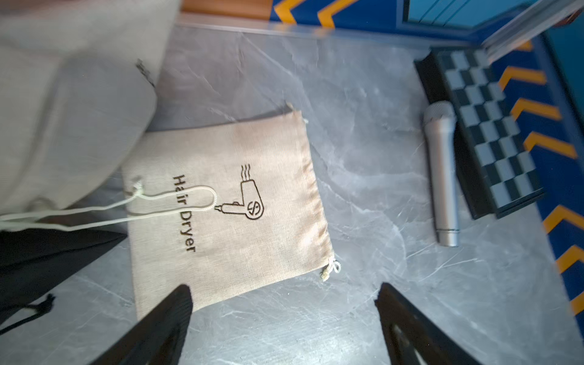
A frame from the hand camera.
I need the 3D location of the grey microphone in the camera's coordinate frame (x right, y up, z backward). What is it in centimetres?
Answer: [26.8, 10.3, -35.6]
